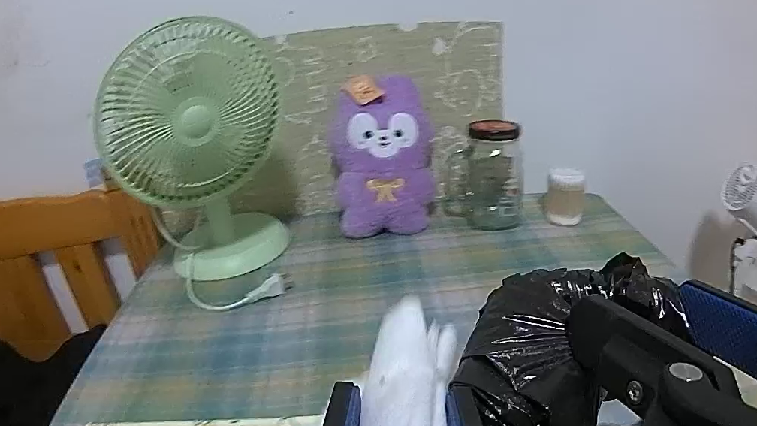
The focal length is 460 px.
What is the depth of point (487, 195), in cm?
61.0
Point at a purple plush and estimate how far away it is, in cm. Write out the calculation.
Pixel: (382, 140)
Endpoints: (335, 159), (428, 152)
Size in pixels = sqrt((428 - 335)**2 + (159 - 152)**2) = 93 px
Physical size ~ 12.7 cm
Distance = focal length * physical size / size in pixels = 460 * 12.7 / 93 = 62.8 cm
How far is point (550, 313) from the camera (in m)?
0.126
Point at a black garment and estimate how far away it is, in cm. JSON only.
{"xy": [10, 394], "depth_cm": 58.3}
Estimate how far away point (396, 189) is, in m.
0.599
